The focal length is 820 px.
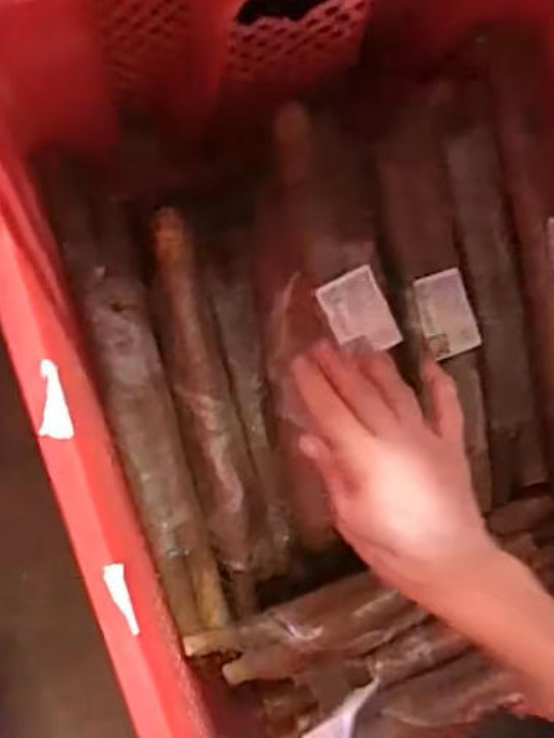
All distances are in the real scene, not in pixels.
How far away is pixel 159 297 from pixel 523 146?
0.281 m

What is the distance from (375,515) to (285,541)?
0.234m

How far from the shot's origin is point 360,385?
485 mm

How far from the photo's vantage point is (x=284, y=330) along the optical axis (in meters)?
0.636

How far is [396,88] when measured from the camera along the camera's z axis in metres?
0.633

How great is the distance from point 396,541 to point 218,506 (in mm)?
208

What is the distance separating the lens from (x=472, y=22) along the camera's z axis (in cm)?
60.9

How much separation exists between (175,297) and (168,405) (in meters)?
0.076

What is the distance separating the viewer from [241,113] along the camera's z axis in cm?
61.7

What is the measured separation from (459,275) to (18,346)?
327mm

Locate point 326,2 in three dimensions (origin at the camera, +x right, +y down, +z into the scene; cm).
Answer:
(3.2, -22.3, 57.1)

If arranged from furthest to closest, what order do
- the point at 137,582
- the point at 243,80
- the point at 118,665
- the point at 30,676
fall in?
the point at 30,676 → the point at 243,80 → the point at 137,582 → the point at 118,665

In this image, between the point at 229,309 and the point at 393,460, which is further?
the point at 229,309

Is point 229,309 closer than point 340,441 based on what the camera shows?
No

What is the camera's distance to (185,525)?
0.599m

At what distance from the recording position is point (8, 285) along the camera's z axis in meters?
0.439

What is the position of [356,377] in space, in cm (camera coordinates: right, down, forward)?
(4.6, 0.7, 48.8)

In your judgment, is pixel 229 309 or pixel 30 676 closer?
pixel 229 309

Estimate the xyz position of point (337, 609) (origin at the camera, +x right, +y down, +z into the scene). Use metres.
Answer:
(0.045, 0.180, 0.593)

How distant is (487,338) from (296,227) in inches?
6.70

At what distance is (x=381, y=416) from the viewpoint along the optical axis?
470mm

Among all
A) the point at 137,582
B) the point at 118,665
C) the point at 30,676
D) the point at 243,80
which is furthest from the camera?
the point at 30,676

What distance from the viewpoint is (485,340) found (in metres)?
0.652
